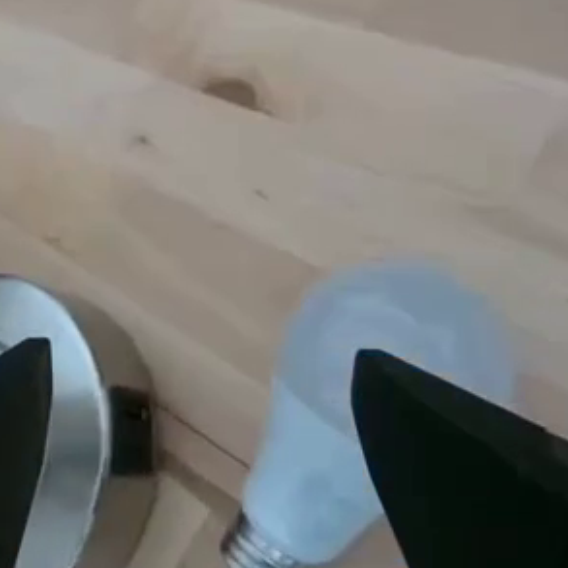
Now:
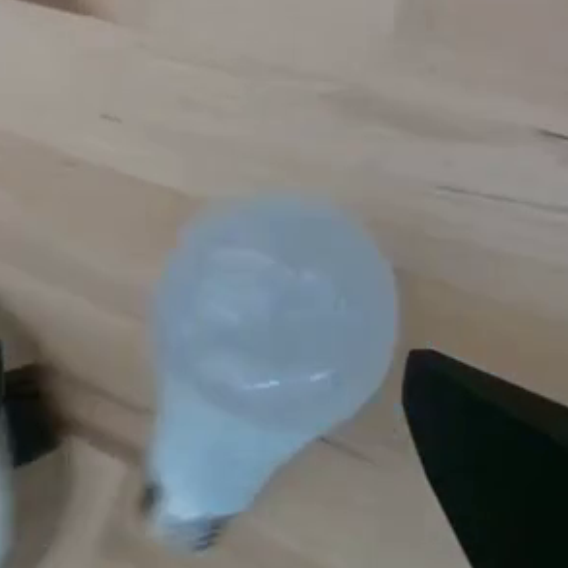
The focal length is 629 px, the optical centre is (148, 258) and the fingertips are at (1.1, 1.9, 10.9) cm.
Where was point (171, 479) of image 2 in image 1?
[261, 514]
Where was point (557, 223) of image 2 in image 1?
out of view
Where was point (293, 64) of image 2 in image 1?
[439, 176]
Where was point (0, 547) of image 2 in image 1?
[71, 566]
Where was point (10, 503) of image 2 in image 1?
[91, 520]
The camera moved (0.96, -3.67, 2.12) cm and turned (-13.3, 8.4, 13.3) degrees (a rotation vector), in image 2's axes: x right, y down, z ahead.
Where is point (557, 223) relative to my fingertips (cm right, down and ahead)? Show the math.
In image 1: out of view, so can't triangulate
Depth by eye ≈ 16.0 cm
Right of the camera = (x - centre x) × depth / focal length = (557 - 148) × 16.0 / 629 = 10.4 cm
Down from the camera = (y - centre y) × depth / focal length = (223 - 258) × 16.0 / 629 = -0.9 cm
From the fingertips = (right, down, depth) - fingertips = (10.4, -0.9, 16.0) - (1.1, 1.9, 10.9) = (9.3, -2.8, 5.1) cm
Would the fingertips close on that exact spot? no
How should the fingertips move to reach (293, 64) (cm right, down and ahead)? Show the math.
In image 1: (439, 176)
Lens distortion: small
With the camera's turn undone = (439, 176) rotated by (13.3, -8.4, -13.3) degrees = (306, -27)
Parallax in y = -27 - 64 = -91 px
Pixels from centre = -27 - 258 = -285 px
Depth = (focal length × move down - pixels from centre × move ahead) / parallax = (629 × (-3.67) - (-285) × 2.12) / (-91) = (-2308.43 - (-604.2)) / (-91) = -1704.23 / (-91) = 18.7 cm
Right of the camera = (x - centre x) × depth / focal length = (293 - 148) × 18.7 / 629 = 4.3 cm
Down from the camera = (y - centre y) × depth / focal length = (64 - 258) × 18.7 / 629 = -5.8 cm
From the fingertips = (right, down, depth) - fingertips = (4.3, -5.8, 18.7) - (1.1, 1.9, 10.9) = (3.2, -7.7, 7.8) cm
Would the fingertips close on that exact spot? no
